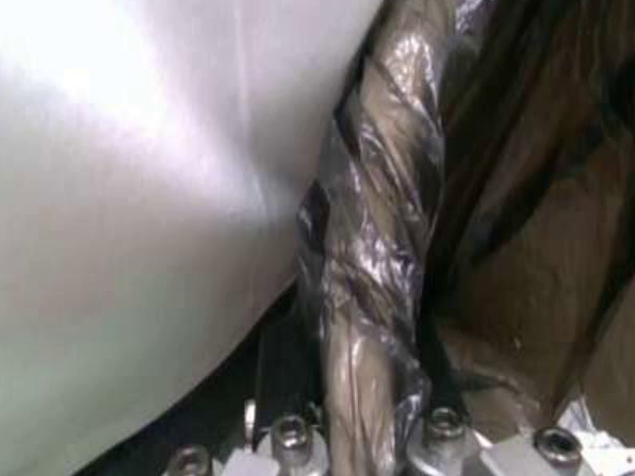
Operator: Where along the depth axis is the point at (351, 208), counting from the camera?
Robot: ~11.6cm.
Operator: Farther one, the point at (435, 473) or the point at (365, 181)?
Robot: The point at (365, 181).
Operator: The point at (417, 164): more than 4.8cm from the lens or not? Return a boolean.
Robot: True
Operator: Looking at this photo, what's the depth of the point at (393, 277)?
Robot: ~11.4cm.
